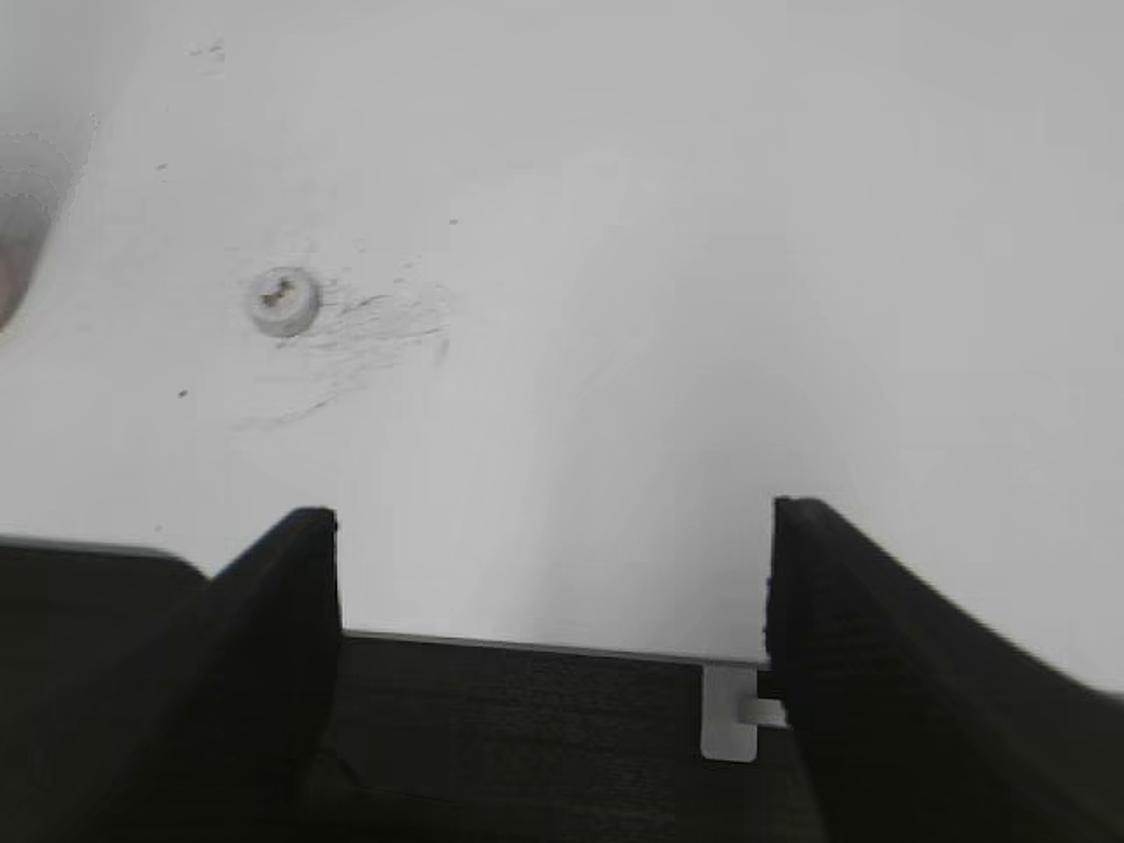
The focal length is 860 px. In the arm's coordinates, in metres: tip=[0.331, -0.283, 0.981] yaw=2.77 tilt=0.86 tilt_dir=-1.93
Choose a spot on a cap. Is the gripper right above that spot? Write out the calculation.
Cap: pixel (281, 301)
Going straight down, the gripper lands at: (553, 764)
Offset right in the picture ≈ -0.114 m
Offset up in the picture ≈ 0.163 m
Picture right, in the arm's axes = (cos(yaw), sin(yaw)) = (cos(2.77), sin(2.77)) = (-0.932, 0.363)
Picture up, in the arm's axes = (-sin(yaw), cos(yaw)) = (-0.363, -0.932)
Move = offset right × picture right + offset up × picture up = -0.114 × (-0.932, 0.363) + 0.163 × (-0.363, -0.932) = (0.047, -0.193) m
Goal = tip + move = (0.331, -0.283) + (0.047, -0.193) = (0.378, -0.476) m
Distance to move = √(0.047² + (-0.193)²) = 0.199 m
Lined up (within 0.02 m)? 0.199 ≥ 0.02, so no
